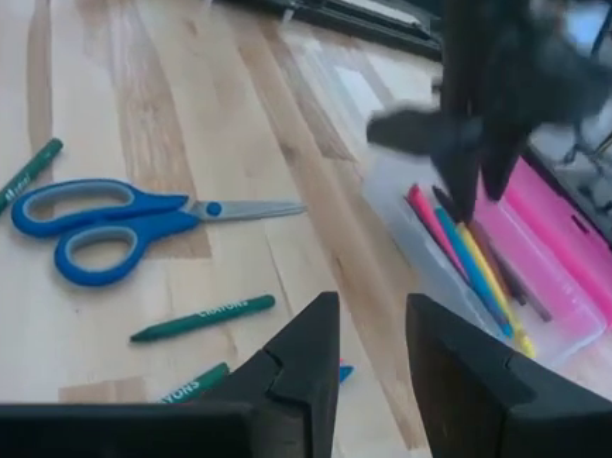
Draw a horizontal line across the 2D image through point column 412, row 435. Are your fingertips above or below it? above
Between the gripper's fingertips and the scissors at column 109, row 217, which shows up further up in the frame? the scissors at column 109, row 217
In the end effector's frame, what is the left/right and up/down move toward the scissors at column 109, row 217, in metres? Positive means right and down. [-0.144, 0.033]
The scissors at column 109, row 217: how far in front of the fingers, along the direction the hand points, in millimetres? 164
